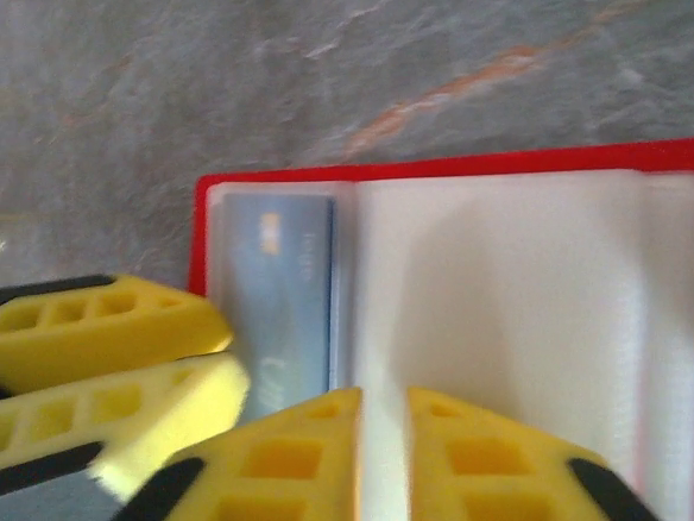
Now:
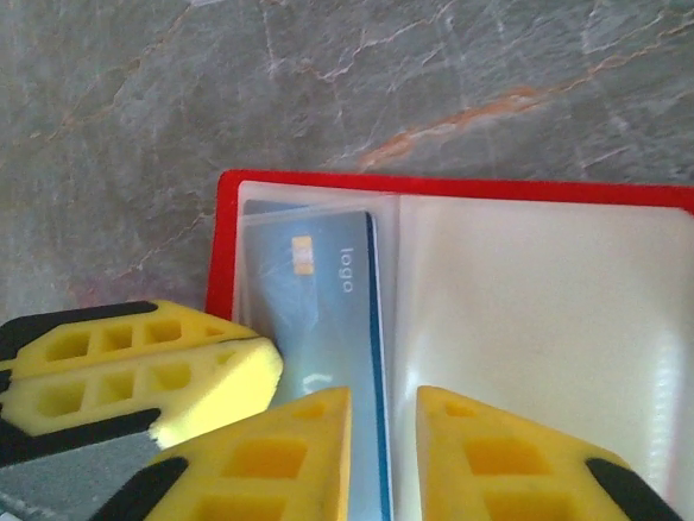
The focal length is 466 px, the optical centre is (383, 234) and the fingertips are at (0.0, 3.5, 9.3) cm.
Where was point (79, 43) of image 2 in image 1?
[75, 43]
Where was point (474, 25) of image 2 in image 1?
out of view
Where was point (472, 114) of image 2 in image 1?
[466, 81]
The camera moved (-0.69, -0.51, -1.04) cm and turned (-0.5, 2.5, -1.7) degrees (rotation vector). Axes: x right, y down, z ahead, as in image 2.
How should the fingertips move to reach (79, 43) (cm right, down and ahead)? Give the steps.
Same point in image 1: (75, 43)
Lens distortion: small
With the camera's turn undone = (75, 43) rotated by (0.5, -2.5, 1.7) degrees = (50, 23)
Disparity in x = 50 − 79 = -29 px
Pixels from centre = 50 − 383 = -333 px
Depth = (focal length × move right − pixels from centre × move ahead) ÷ disparity = (466 × (-0.69) − (-333) × (-1.04)) ÷ (-29) = (-321.54 − 346.32) ÷ (-29) = -667.86 ÷ (-29) = 23.0 cm
Right of the camera ≈ -15.2 cm
Down from the camera ≈ -9.5 cm
From the fingertips = (right, down, depth) − fingertips = (-15.2, -9.5, 23.0) − (0.0, 3.5, 9.3) = (-15.2, -13.0, 13.7) cm
Would closing now pinch that exact spot? no
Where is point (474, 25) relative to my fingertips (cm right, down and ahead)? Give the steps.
Same point in image 1: out of view, so can't triangulate
Depth by eye ≈ 11.3 cm
Right of the camera = (x − centre x) × depth ÷ focal length = (474 − 383) × 11.3 ÷ 466 = 2.2 cm
Down from the camera = (y − centre y) × depth ÷ focal length = (25 − 234) × 11.3 ÷ 466 = -5.1 cm
From the fingertips = (right, down, depth) − fingertips = (2.2, -5.1, 11.3) − (0.0, 3.5, 9.3) = (2.2, -8.6, 2.0) cm
Would closing now pinch that exact spot? no
